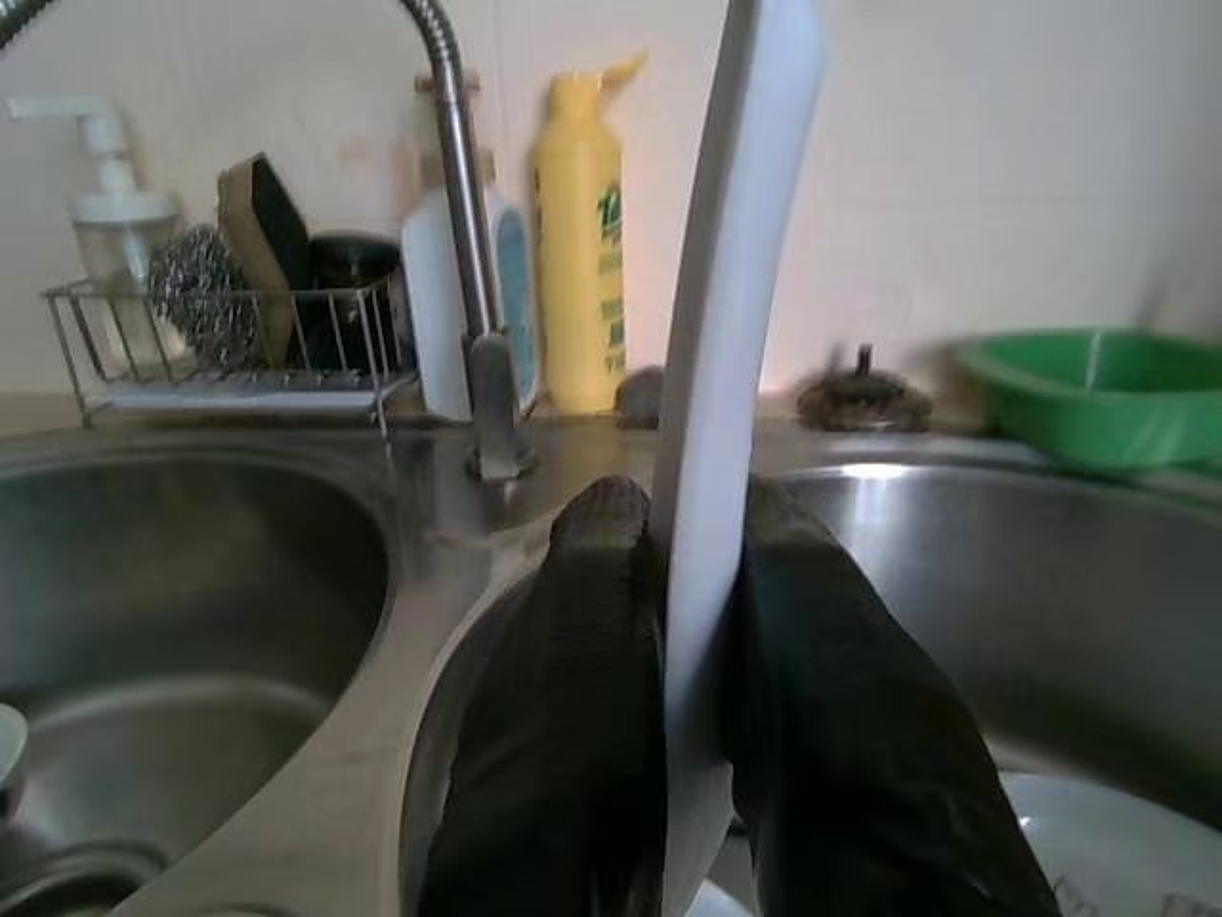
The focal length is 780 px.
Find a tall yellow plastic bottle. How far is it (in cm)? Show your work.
Location: (579, 241)
Edges: (568, 414), (591, 71)
Size in pixels = √((591 - 568)² + (414 - 71)²) = 344 px
True size ≈ 18.9 cm
Distance = focal length × true size / size in pixels = 780 × 18.9 / 344 = 42.9 cm
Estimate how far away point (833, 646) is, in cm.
6.1
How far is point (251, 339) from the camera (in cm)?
44.6
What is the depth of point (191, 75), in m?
0.45
